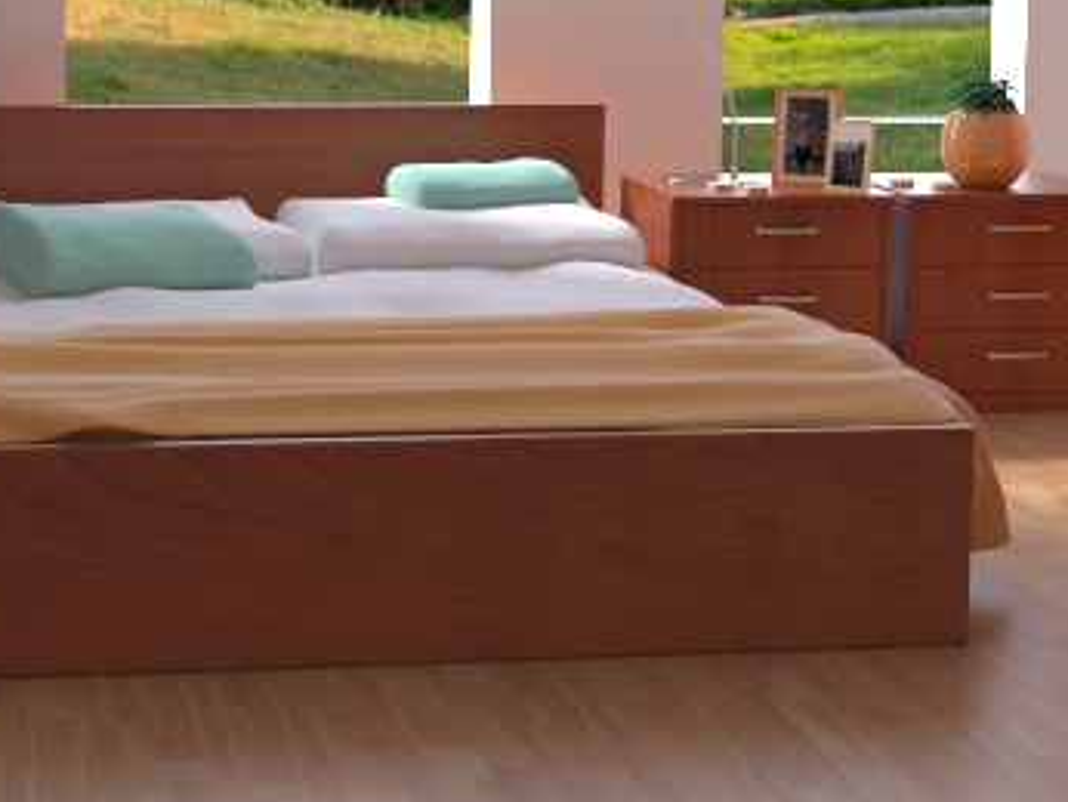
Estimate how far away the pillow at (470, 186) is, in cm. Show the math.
Endpoints: (385, 189), (576, 180)
Actual span ~ 37.0 cm
Apparent span = sqrt((576 - 385)**2 + (189 - 180)**2) = 191 px
Focal length ~ 2740 px
Depth = focal length * actual span / apparent span = 2740 * 37.0 / 191 = 530.8 cm
